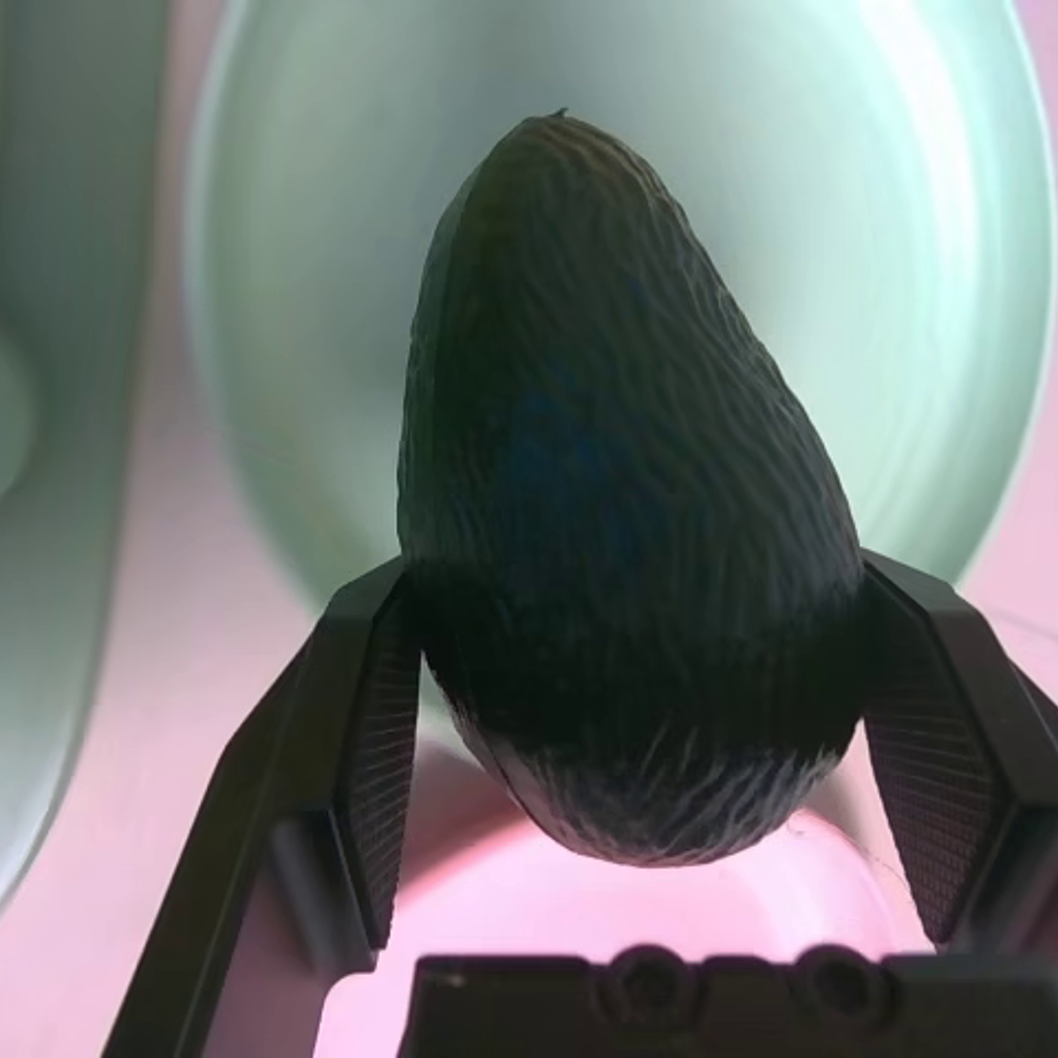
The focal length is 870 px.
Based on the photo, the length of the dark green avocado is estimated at 77 millimeters.
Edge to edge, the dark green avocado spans 50 millimeters.
